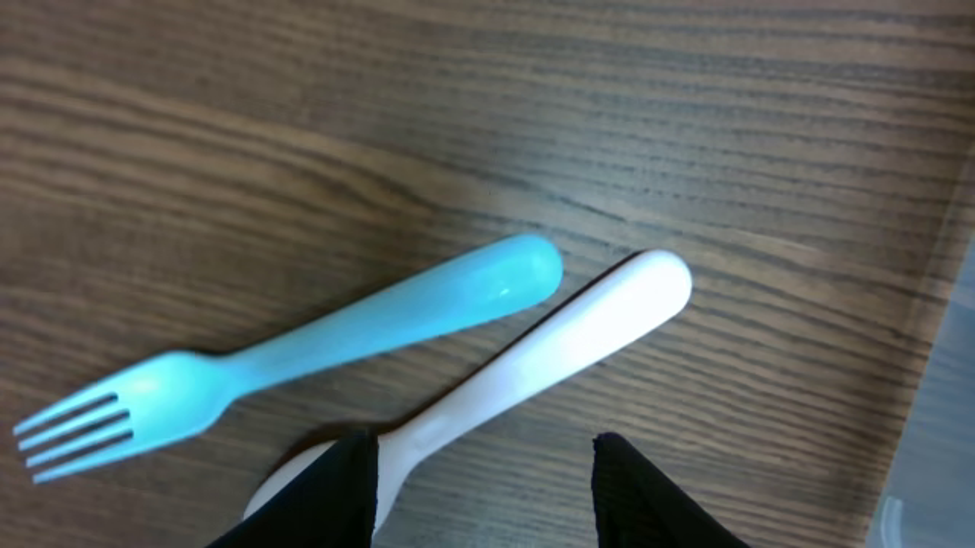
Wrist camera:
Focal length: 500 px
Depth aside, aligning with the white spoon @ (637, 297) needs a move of 4.5 centimeters to the right and 0.1 centimeters up.
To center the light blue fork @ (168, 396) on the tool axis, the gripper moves 9.3 centimeters to the left and 2.2 centimeters down.
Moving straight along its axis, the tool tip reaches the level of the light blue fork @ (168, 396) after 4.2 centimeters.
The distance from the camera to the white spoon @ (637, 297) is 14.9 centimeters.
